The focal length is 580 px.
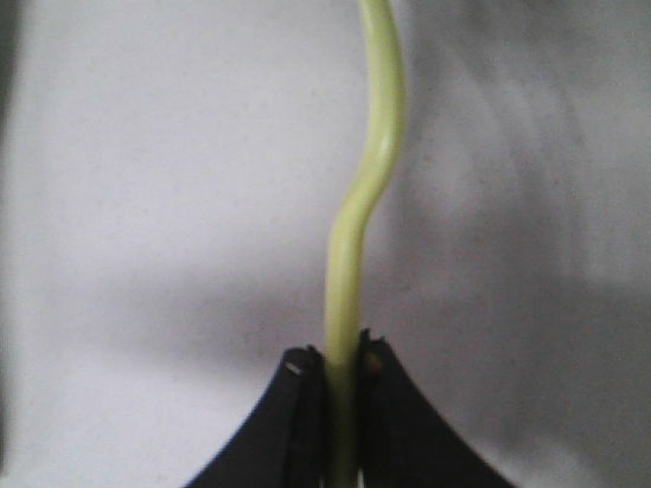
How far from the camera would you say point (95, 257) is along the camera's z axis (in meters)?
0.150

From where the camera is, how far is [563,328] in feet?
0.475

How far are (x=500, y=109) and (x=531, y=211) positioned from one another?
0.026m

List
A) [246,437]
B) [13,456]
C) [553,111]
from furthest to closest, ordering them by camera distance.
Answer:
[13,456], [553,111], [246,437]

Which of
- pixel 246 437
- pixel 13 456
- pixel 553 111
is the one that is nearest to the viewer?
pixel 246 437

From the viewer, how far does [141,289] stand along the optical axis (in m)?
0.151

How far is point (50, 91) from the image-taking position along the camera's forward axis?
144mm

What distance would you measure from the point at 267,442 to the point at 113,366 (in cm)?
8.9

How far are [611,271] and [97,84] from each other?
133 millimetres

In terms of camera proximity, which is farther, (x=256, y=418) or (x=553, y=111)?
(x=553, y=111)

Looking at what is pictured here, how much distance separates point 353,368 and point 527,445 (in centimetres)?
6.8

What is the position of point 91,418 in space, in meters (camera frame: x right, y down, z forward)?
(-0.062, 0.046, 0.158)

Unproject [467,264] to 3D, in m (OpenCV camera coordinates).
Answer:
(0.035, 0.005, 0.145)

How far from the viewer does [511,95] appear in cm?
13.7

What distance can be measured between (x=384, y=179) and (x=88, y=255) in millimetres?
80

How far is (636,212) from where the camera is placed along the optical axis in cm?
14.0

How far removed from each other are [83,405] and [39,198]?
5.6cm

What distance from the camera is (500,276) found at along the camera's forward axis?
0.144m

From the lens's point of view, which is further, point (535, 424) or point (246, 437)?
point (535, 424)

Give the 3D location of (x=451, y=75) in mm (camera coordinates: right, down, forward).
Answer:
(30, -40, 137)

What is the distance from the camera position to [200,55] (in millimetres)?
140

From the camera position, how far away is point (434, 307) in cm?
14.7

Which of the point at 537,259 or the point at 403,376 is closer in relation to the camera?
the point at 403,376
